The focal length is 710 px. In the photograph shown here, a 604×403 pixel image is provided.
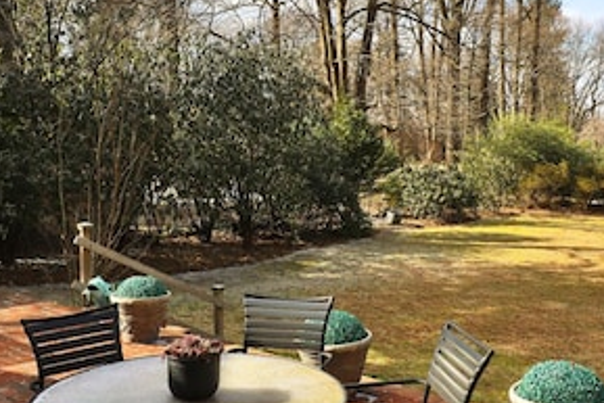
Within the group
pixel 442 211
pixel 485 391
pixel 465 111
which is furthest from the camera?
pixel 465 111

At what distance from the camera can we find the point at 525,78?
3056 cm

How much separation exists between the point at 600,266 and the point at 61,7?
11615mm

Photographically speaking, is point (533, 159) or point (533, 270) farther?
point (533, 159)

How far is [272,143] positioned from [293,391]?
11574 millimetres

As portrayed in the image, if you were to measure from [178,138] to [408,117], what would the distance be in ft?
56.3

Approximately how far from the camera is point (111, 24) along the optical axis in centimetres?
1177

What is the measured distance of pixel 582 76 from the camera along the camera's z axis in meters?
34.3

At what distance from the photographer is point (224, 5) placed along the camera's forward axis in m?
21.9

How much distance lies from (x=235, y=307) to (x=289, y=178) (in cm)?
517

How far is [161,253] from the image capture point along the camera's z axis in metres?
13.8

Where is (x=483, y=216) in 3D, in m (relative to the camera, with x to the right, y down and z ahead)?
(6.09, 0.48, 23.96)

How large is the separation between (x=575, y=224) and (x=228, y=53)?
13574mm

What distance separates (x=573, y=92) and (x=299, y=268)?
25.4 meters

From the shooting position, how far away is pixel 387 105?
2726 centimetres

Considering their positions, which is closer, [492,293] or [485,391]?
[485,391]

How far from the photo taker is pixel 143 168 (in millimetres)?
11201

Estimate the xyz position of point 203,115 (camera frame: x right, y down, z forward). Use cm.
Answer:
(-191, -167, 1376)

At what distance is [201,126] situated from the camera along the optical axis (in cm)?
1371

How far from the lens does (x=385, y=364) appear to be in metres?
7.36

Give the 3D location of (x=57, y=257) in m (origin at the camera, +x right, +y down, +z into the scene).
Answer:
(-4.23, 0.97, 12.27)

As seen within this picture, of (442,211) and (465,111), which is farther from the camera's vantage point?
(465,111)

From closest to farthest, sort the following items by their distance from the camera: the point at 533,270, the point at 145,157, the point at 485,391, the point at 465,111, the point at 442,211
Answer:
the point at 485,391 < the point at 145,157 < the point at 533,270 < the point at 442,211 < the point at 465,111
